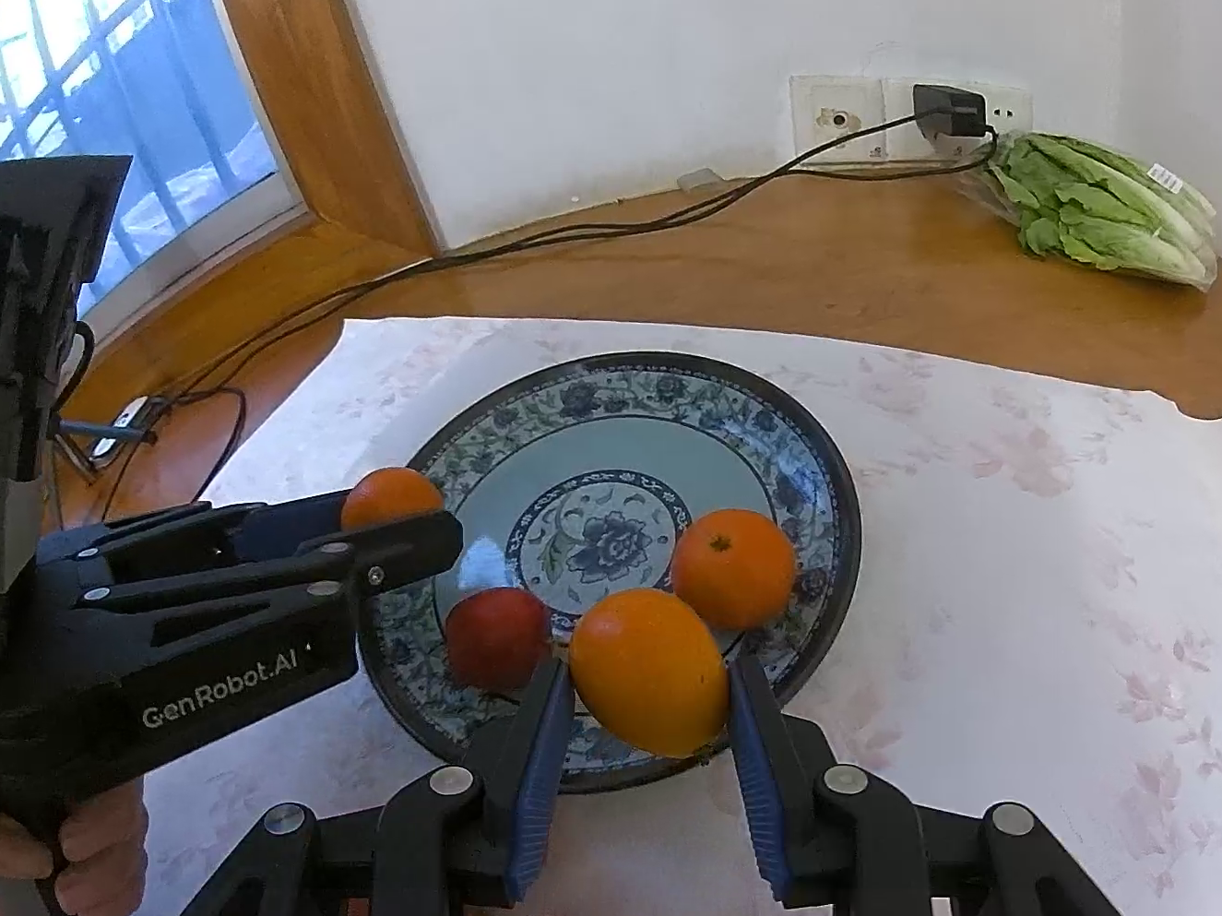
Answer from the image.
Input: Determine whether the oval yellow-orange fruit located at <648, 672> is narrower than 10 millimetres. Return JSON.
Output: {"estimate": false}
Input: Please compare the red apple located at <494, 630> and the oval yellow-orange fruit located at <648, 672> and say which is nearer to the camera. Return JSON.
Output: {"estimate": "oval yellow-orange fruit"}
